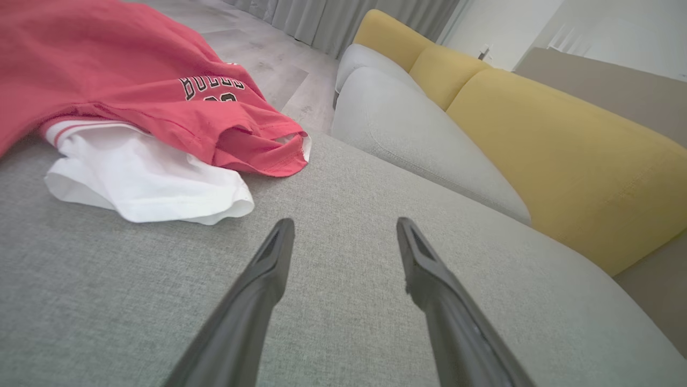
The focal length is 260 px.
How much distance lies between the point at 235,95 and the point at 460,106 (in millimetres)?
1500

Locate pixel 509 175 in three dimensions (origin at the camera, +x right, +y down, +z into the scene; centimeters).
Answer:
(60.1, -11.0, 94.0)

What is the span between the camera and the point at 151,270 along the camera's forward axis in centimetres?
14.2

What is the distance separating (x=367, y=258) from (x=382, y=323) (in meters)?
0.054

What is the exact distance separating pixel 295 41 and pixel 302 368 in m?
3.601

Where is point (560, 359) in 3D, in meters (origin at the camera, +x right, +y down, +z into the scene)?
(0.202, 0.144, 0.235)

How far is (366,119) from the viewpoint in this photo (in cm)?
72.2

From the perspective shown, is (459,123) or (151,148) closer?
(151,148)

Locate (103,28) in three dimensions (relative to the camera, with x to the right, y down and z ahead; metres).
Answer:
(-0.185, -0.137, 0.189)

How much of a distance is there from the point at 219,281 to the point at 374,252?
0.125 meters

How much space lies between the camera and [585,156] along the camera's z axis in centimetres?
72.1

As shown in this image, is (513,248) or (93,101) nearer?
(93,101)

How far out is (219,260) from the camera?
163mm

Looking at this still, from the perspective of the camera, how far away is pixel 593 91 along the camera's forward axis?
1.080 meters

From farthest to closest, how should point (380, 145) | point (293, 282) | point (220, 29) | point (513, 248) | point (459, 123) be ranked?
point (220, 29) > point (459, 123) > point (380, 145) > point (513, 248) > point (293, 282)

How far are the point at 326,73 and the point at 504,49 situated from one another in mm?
1469

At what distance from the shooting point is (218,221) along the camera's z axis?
0.173 meters

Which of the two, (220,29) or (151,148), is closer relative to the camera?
(151,148)

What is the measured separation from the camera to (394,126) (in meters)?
0.700

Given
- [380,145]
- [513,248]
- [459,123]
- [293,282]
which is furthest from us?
[459,123]

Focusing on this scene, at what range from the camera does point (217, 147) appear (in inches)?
8.14

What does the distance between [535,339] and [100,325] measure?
326 mm

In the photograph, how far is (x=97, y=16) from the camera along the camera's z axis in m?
0.185
